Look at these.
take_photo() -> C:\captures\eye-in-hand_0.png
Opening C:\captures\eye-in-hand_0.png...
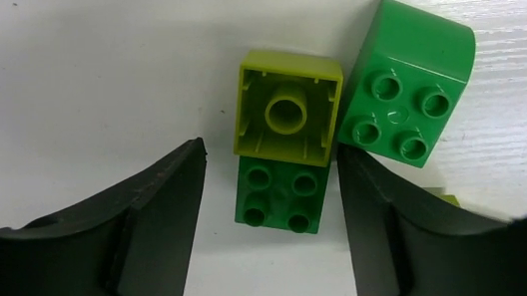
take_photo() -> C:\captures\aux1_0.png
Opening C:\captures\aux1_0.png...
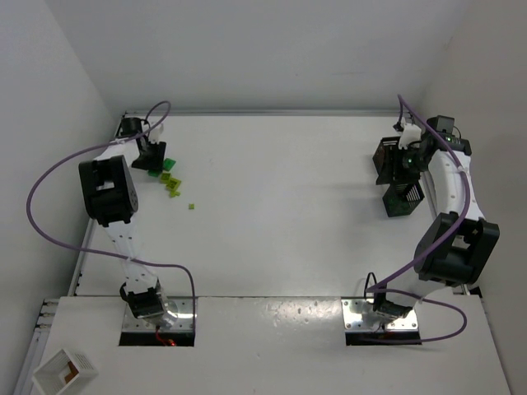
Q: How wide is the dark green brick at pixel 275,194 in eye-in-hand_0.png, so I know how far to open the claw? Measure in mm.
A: 30
